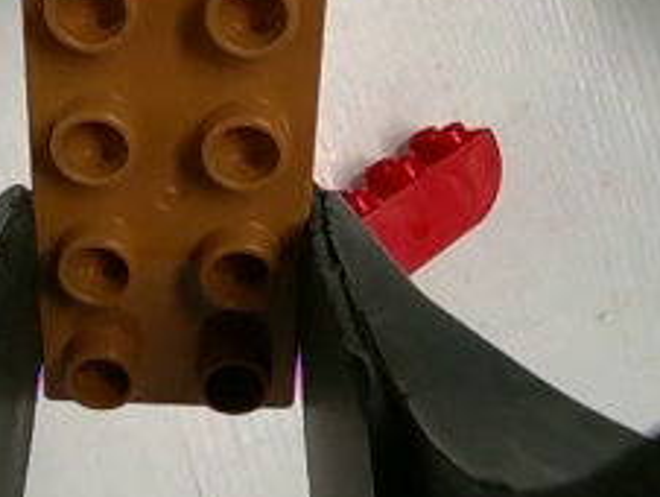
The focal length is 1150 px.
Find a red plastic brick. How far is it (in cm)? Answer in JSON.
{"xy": [419, 197], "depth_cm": 29.1}
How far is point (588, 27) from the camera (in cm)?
34.4
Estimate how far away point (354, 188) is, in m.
0.300
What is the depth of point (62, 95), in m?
0.122
